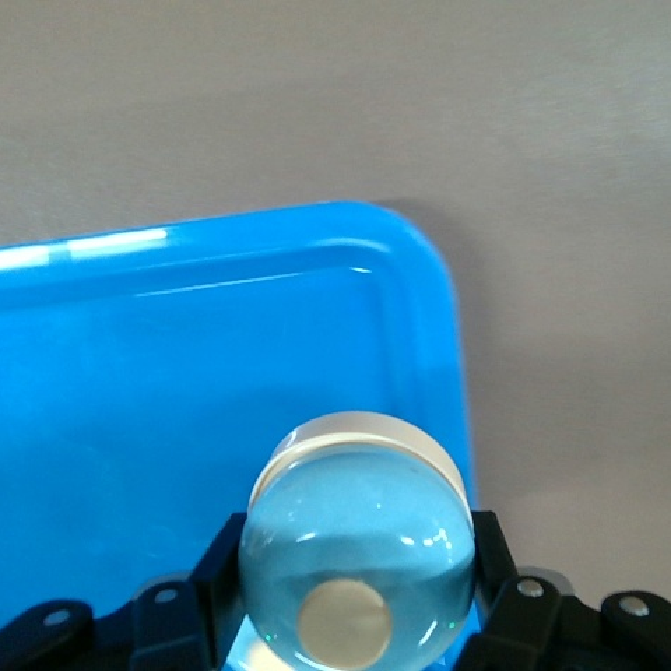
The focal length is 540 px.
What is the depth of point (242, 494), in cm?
23.1
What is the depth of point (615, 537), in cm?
23.5
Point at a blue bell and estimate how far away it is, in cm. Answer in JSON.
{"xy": [355, 561], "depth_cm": 11.4}
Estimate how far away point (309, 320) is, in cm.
21.2
